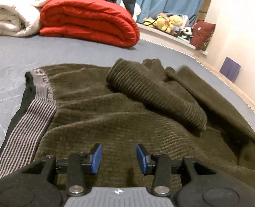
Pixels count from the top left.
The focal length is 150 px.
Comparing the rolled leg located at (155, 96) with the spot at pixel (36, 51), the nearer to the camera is the rolled leg located at (155, 96).
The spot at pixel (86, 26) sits 28.6 in from the camera.
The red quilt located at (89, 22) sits 27.7 in from the camera.
